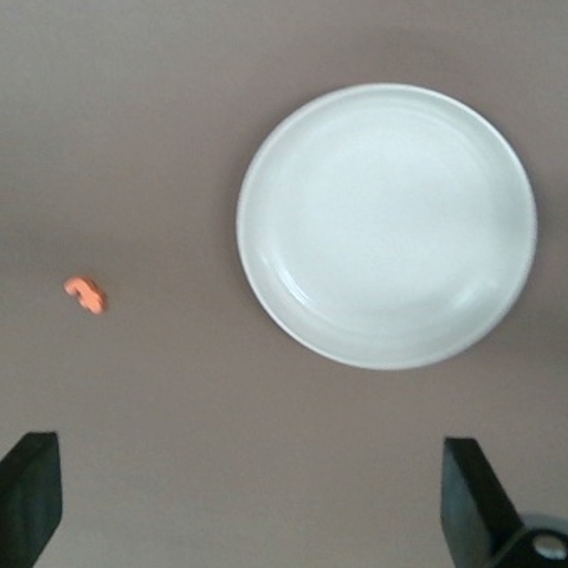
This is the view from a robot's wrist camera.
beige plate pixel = x=385, y=226
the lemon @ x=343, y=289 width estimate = No lemon in this image.
